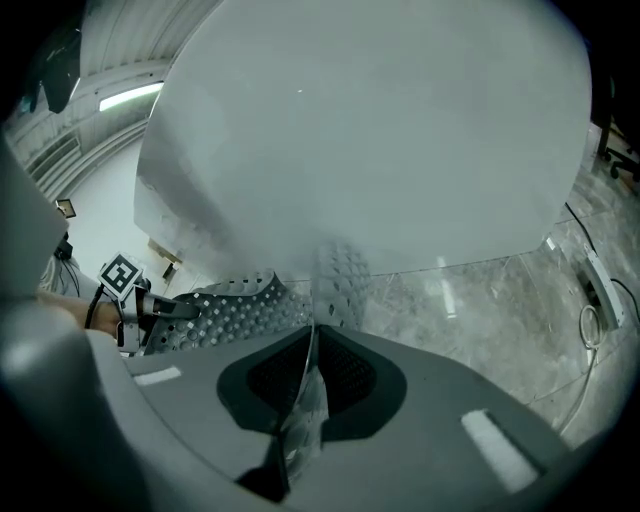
In the comparison between point column 204, row 281 and the tub @ column 370, row 131, the closer to the camera is the tub @ column 370, row 131.
In the comparison between point column 213, row 199 and point column 452, row 316, the closer to the camera is point column 452, row 316.
In the comparison between point column 273, row 156 and point column 301, row 217, the closer to the camera is point column 273, row 156.
Point column 432, row 208 lies at roughly 8.3 inches from the camera.
Point column 374, row 170 is at a depth of 7.6 inches.
The distance of point column 301, row 217 from the tub @ column 370, row 131 is about 7.5 inches.
